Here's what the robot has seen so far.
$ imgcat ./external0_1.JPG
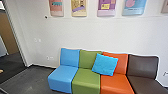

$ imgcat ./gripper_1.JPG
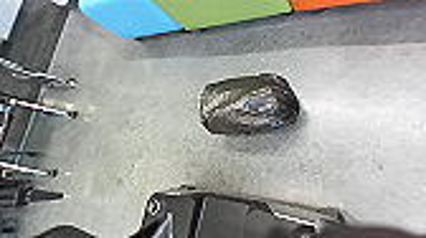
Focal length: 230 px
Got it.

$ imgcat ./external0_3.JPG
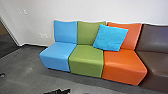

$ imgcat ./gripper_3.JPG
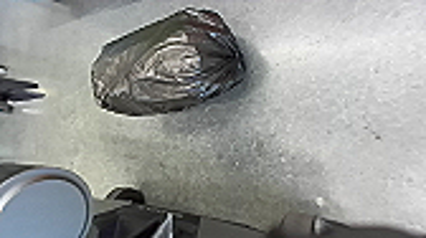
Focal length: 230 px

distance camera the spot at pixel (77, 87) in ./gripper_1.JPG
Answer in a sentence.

From the lens, the spot at pixel (77, 87) in ./gripper_1.JPG is about 82.0 in away.

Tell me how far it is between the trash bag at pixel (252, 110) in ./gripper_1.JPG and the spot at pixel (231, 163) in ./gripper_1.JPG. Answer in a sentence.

The real-world distance between the trash bag at pixel (252, 110) in ./gripper_1.JPG and the spot at pixel (231, 163) in ./gripper_1.JPG is approximately 13.0 in.

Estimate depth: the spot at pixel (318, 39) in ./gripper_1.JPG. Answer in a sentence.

Relative to the camera, the spot at pixel (318, 39) in ./gripper_1.JPG sits at a depth of 37.4 in.

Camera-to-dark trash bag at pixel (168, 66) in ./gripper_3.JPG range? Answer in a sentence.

The dark trash bag at pixel (168, 66) in ./gripper_3.JPG lies at roughly 18.2 in from the camera.

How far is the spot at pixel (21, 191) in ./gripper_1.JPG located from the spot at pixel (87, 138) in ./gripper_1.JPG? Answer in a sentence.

The distance of the spot at pixel (21, 191) in ./gripper_1.JPG from the spot at pixel (87, 138) in ./gripper_1.JPG is about 50.8 in.

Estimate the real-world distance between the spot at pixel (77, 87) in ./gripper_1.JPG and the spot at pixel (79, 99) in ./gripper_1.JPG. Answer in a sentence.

The vector from the spot at pixel (77, 87) in ./gripper_1.JPG to the spot at pixel (79, 99) in ./gripper_1.JPG has a length of 6.7 in.

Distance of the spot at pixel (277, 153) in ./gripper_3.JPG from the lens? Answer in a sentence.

The range from the camera to the spot at pixel (277, 153) in ./gripper_3.JPG is 21.8 in.

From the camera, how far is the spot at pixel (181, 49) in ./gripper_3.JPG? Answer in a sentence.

Along the camera's viewing axis, the spot at pixel (181, 49) in ./gripper_3.JPG is 17.9 in out.

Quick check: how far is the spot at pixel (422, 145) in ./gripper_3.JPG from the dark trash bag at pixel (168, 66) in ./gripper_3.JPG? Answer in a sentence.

Measured point to point, the spot at pixel (422, 145) in ./gripper_3.JPG and the dark trash bag at pixel (168, 66) in ./gripper_3.JPG are 19.4 in apart.

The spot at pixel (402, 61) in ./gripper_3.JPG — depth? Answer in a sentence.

The camera sees the spot at pixel (402, 61) in ./gripper_3.JPG at a depth of 17.1 in.

